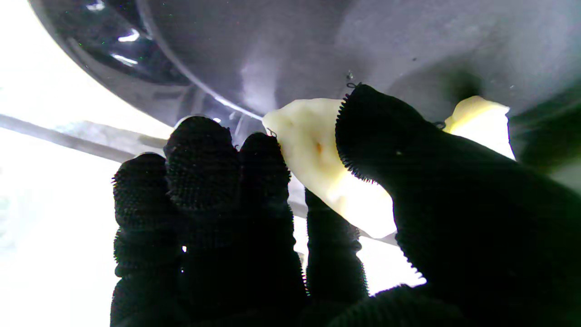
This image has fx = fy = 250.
deeper of the point at x=86, y=233 and the point at x=225, y=101 ... The point at x=86, y=233.
the point at x=393, y=66 distance from the point at x=225, y=101 ... 122 mm.
the point at x=293, y=54 observed depth ... 119 mm.
distance camera to the point at x=524, y=83 ... 98 mm.
Distance (the point at x=86, y=233, the point at x=293, y=54) ... 480 mm.
excess range of the point at x=60, y=287 relative to the point at x=393, y=66 ... 290 mm.
